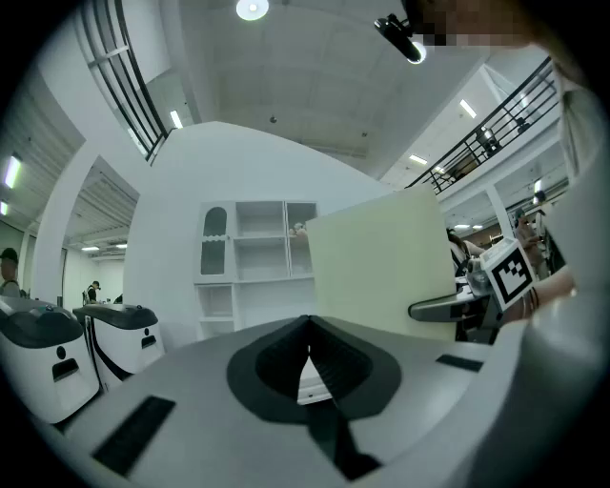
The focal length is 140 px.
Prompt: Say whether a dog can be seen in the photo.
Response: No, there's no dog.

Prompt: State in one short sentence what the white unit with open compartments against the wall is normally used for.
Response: It is normally used for storing or displaying things.

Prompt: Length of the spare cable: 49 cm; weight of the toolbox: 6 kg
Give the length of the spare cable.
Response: 49 cm

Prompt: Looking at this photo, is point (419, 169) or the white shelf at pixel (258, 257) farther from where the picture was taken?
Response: Point (419, 169) is the more distant one.

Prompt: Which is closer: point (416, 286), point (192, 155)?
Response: Point (416, 286) is closer.

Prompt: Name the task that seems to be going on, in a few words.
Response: Handling a pale flat panel with grippers

